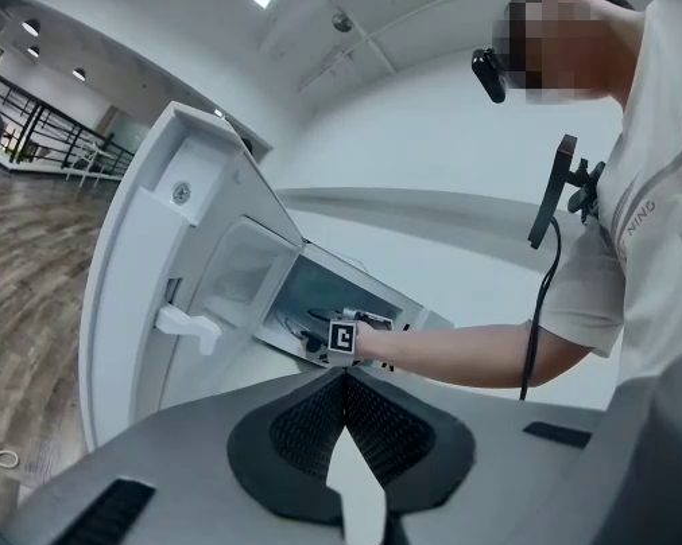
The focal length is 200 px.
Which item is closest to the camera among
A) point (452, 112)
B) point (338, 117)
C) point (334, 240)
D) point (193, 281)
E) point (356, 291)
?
point (193, 281)

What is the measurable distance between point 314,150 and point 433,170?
163.4cm

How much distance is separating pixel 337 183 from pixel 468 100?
0.974 m

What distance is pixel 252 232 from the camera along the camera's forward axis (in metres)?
0.126

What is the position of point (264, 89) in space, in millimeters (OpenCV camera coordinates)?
(-1165, -2778, 2331)

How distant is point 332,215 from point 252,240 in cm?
147.0

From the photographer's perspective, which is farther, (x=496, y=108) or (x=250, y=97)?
(x=250, y=97)

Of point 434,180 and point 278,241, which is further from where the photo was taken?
point 434,180

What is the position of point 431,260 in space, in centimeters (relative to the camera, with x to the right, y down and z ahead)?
(40.2, -5.3, 85.1)

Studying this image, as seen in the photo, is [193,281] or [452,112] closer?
[193,281]

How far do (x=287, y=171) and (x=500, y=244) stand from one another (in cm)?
240.9

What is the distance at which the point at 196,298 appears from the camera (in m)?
0.089

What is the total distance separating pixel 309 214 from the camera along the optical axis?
5.972 ft

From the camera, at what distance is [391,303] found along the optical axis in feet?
1.544

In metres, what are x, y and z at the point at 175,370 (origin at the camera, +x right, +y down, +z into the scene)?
(-0.098, 0.059, 0.095)

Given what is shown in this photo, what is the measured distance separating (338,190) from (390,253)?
645 millimetres

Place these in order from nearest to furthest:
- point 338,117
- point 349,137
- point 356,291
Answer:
1. point 356,291
2. point 349,137
3. point 338,117

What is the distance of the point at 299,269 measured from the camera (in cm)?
47.3

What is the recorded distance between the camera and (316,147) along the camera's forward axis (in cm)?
200.8

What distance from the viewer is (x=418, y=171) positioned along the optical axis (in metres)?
0.878

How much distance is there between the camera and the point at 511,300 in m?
0.575

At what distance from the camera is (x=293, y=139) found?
2.909 meters

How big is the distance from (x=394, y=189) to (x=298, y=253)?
2.438 ft
